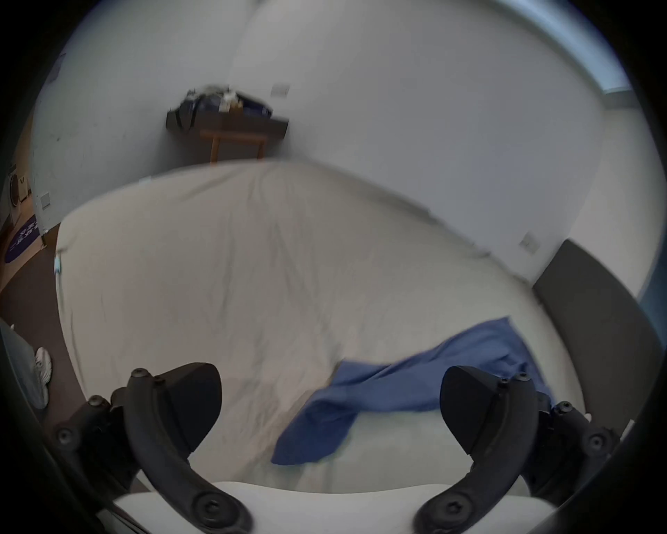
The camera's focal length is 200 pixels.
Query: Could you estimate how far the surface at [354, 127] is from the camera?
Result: About 1076 mm
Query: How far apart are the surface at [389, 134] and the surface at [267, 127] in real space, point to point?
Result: About 855 mm
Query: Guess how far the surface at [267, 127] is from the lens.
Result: About 1147 mm
